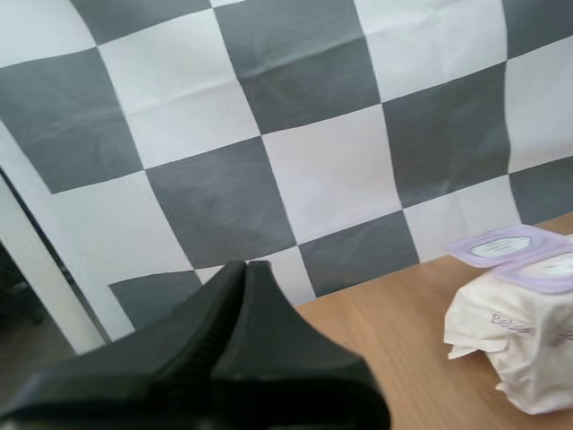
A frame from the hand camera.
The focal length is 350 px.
Give an estimate of the distance between point (212, 54) and the pack near (519, 350). (Unit: m) Digits only.
=> 0.421
Could you tell me how far apart point (256, 318) and point (289, 116) really are? (Unit: m) Digits only.
=> 0.374
Looking at this photo, what's the depth of the pack near (519, 350)? (Unit: m) Digits only.
=> 0.270
Where along the depth axis is point (151, 194), counting from the camera? (Unit: m) Digits only.
=> 0.452
What depth would a depth sensor at the camera report for point (212, 54)? (Unit: m) Digits only.
=> 0.402
Which is farther from the spot the photo was taken from, point (141, 169) or point (256, 318)?
=> point (141, 169)
